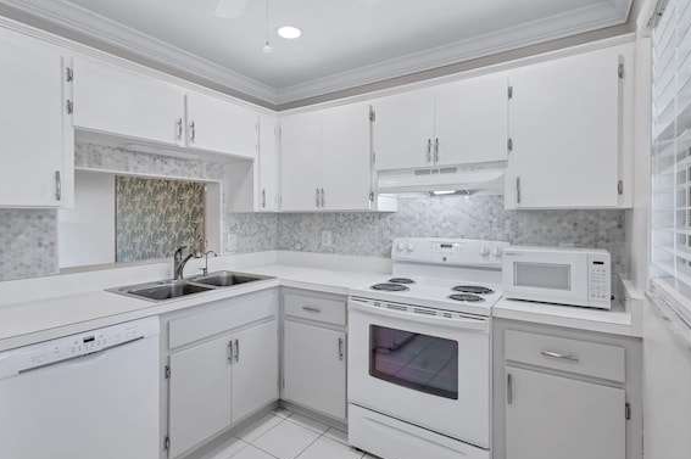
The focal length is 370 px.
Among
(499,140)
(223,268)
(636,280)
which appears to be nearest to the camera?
(636,280)

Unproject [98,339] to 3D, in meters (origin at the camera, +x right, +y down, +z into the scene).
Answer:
(-1.08, 0.48, 1.63)

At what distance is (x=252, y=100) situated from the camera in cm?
323

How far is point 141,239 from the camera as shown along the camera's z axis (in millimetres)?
2969

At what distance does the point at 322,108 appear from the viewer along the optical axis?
9.15 feet

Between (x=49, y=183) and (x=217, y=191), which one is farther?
(x=217, y=191)

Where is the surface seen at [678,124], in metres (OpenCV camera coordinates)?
(0.95, -0.30, 1.06)

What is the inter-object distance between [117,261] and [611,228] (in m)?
3.33

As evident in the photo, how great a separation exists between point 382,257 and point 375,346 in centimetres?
86

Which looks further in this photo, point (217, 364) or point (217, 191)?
point (217, 191)

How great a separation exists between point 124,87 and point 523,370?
2.52m

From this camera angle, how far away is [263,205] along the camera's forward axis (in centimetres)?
295

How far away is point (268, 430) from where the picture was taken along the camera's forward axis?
2455 millimetres

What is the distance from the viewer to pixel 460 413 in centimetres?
187

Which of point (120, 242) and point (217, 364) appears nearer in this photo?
point (217, 364)

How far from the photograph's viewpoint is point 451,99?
2.26 m

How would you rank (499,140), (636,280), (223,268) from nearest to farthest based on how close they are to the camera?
(636,280), (499,140), (223,268)

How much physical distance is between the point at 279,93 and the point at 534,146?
225 cm

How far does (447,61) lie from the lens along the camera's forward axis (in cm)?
255

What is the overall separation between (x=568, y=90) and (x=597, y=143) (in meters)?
0.31

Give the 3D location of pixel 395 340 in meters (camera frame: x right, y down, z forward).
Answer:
(0.28, 0.62, 2.11)

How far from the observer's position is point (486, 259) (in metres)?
2.37

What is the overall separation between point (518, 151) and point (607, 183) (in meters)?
0.45
